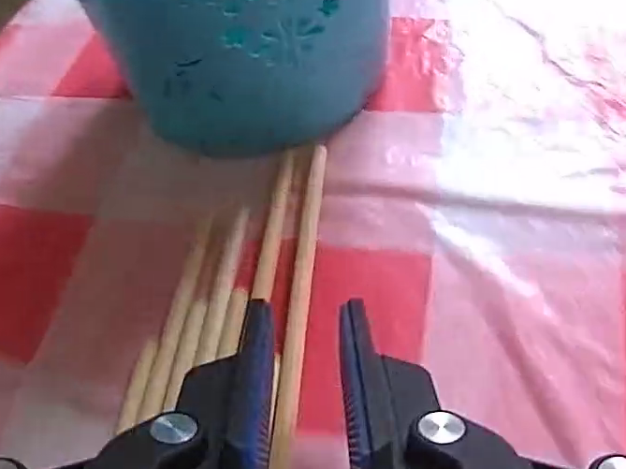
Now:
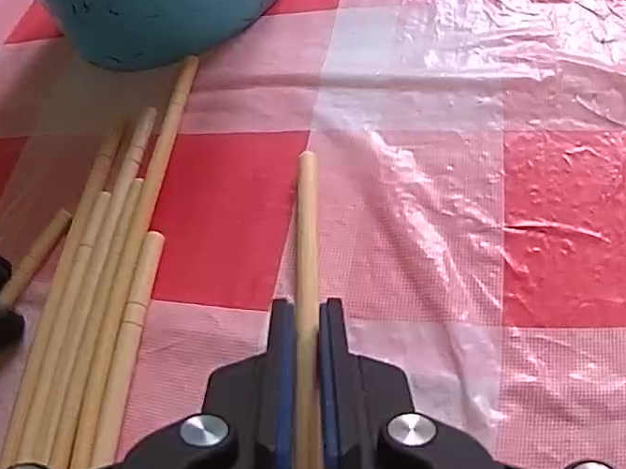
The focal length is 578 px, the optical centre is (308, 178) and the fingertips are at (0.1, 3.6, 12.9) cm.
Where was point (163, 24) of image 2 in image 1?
[267, 116]
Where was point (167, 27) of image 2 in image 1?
[271, 119]
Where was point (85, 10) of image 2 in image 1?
[183, 90]
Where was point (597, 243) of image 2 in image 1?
out of view
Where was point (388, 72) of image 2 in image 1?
[507, 195]
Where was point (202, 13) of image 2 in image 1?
[309, 107]
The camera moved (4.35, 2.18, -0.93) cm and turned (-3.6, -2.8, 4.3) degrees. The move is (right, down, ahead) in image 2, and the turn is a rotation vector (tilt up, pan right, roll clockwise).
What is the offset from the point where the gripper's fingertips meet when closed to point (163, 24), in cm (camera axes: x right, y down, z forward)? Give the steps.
Match in image 1: (267, 116)
Lens distortion: small
Corrected for the turn = (267, 116) rotated by (3.6, 2.8, -4.3) degrees = (289, 81)
Parallax in x = 289 − 163 = 126 px
Pixels from centre = 289 − 308 = -19 px
Depth = (focal length × move right − pixels from centre × move ahead) ÷ parallax = (578 × 4.35 − (-19) × (-0.93)) ÷ 126 = (2514.3 − 17.67) ÷ 126 = 2496.63 ÷ 126 = 19.8 cm
Right of the camera ≈ -5.2 cm
Down from the camera ≈ -5.5 cm
From the fingertips = (right, down, depth) − fingertips = (-5.2, -5.5, 19.8) − (0.1, 3.6, 12.9) = (-5.3, -9.1, 6.9) cm
Between the fingers? no
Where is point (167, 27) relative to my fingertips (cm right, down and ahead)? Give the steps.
Match in image 1: (271, 119)
Lens distortion: small
Corrected for the turn = (271, 119) rotated by (3.6, 2.8, -4.3) degrees = (293, 84)
Parallax in x = 293 − 167 = 126 px
Pixels from centre = 293 − 308 = -15 px
Depth = (focal length × move right − pixels from centre × move ahead) ÷ parallax = (578 × 4.35 − (-15) × (-0.93)) ÷ 126 = (2514.3 − 13.95) ÷ 126 = 2500.35 ÷ 126 = 19.8 cm
Right of the camera ≈ -5.0 cm
Down from the camera ≈ -5.4 cm
From the fingertips = (right, down, depth) − fingertips = (-5.0, -5.4, 19.8) − (0.1, 3.6, 12.9) = (-5.1, -9.0, 6.9) cm
Between the fingers? no
